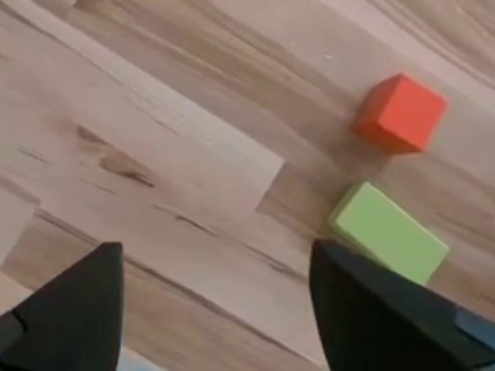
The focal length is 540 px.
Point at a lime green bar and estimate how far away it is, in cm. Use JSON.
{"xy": [370, 221], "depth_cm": 28.7}
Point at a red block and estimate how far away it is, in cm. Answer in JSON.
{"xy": [403, 108], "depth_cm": 27.5}
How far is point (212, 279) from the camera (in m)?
0.294
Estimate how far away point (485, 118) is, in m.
0.310
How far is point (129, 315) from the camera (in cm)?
28.9
